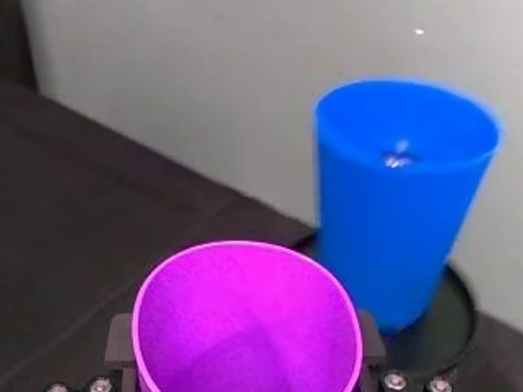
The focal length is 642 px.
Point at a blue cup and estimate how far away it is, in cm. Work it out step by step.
Location: (403, 196)
Edge pixels: (315, 168), (460, 230)
Size in the image = sqrt((460 - 315)^2 + (230 - 168)^2) = 158 px
Physical size ≈ 5.3 cm
Depth = focal length * physical size / size in the image = 642 * 5.3 / 158 = 21.5 cm
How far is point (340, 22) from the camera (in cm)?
70.6
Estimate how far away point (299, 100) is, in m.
0.786
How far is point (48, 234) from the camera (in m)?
0.437
